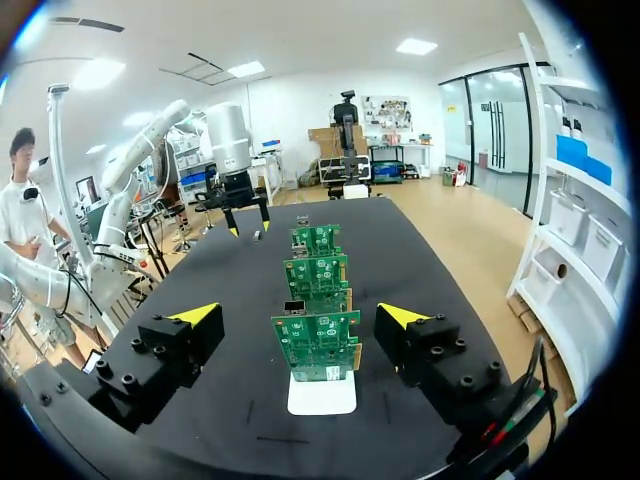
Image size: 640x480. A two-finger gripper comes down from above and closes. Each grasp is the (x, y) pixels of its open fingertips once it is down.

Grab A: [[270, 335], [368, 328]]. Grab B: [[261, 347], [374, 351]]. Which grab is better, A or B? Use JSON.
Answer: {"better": "A", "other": "slips"}

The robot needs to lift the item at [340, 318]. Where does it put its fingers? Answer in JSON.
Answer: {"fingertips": [[268, 329], [373, 332]]}

